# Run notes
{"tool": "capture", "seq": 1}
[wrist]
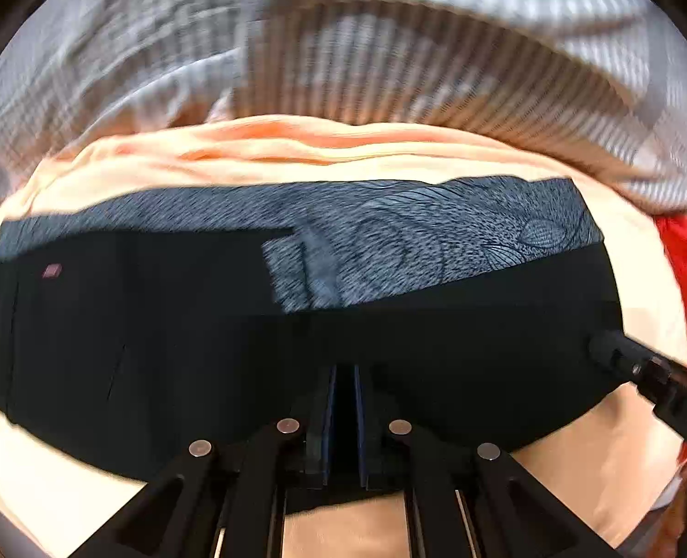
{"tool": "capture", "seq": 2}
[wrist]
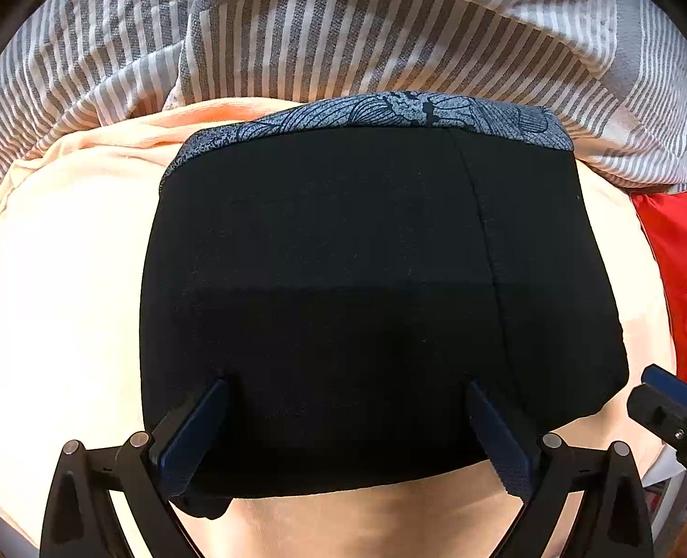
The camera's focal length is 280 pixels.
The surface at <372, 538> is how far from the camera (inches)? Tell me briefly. Maybe 5.1 inches.
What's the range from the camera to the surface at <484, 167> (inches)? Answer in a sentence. I'd say 4.9 inches.
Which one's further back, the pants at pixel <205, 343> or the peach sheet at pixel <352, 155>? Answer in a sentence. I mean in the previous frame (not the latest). It's the peach sheet.
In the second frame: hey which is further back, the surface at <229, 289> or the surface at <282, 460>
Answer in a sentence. The surface at <229, 289>, it's more distant.
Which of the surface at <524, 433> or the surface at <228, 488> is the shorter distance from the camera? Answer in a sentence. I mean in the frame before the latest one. That would be the surface at <228, 488>.
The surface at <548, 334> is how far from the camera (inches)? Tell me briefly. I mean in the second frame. Maybe 4.0 inches.
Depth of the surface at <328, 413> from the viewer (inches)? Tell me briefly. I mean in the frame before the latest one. About 3.3 inches from the camera.
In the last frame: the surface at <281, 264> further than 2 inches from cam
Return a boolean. true
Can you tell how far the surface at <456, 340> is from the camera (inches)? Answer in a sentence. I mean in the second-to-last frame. The surface at <456, 340> sits about 5.2 inches away.
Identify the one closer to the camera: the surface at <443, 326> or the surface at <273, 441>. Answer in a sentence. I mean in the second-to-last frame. It's the surface at <273, 441>.
